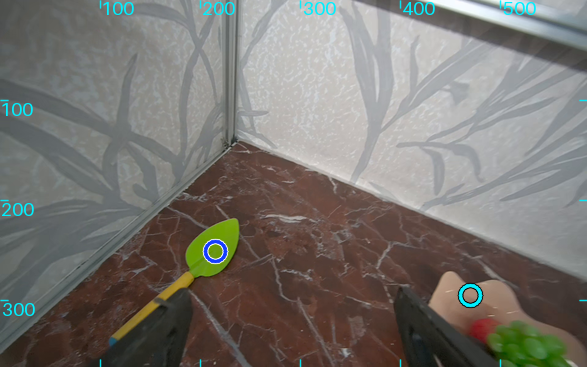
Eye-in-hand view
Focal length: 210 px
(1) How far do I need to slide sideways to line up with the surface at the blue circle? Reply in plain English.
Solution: 124 mm to the left, approximately.
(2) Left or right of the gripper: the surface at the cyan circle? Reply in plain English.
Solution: Easy: right.
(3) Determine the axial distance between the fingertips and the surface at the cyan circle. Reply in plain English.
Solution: Around 164 mm to go.
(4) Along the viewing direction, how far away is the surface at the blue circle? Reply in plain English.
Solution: Approximately 342 mm.
